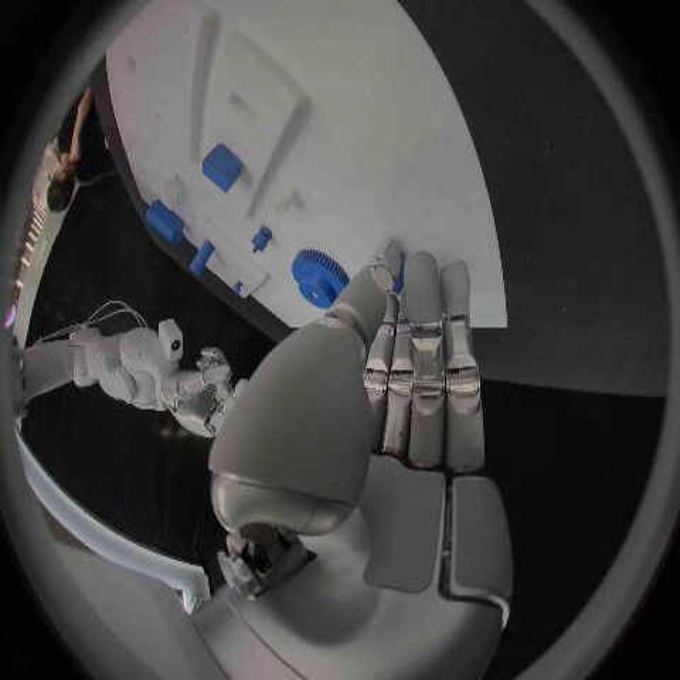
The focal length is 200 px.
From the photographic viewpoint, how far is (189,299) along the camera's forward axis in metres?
0.805

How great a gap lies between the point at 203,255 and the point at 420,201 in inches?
9.30

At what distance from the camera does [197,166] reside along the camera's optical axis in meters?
0.109

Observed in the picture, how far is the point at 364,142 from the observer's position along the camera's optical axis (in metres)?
0.071

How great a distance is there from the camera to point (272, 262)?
0.652 ft

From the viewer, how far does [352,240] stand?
0.127 m

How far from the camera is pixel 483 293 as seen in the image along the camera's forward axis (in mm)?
106

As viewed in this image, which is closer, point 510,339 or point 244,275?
point 510,339

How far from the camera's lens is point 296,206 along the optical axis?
12.0 cm

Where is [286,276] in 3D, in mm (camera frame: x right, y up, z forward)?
(-65, 60, 214)

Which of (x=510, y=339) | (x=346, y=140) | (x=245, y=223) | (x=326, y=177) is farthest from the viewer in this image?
(x=245, y=223)

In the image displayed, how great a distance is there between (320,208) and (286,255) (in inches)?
2.88

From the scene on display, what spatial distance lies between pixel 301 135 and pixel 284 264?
12.4cm

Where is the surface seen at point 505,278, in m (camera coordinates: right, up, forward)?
(0.100, 0.031, 0.089)

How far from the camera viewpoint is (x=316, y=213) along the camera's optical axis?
0.119 meters

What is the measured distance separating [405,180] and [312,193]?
2.31 inches

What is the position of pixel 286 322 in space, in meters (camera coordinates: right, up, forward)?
(-0.108, 0.029, 0.364)

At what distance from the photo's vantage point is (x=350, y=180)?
0.091 meters

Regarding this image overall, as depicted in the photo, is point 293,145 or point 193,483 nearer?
point 293,145

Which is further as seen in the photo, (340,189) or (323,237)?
(323,237)

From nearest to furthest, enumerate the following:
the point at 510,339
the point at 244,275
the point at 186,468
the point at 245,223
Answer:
the point at 510,339
the point at 245,223
the point at 244,275
the point at 186,468

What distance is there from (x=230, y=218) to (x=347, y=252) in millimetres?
127
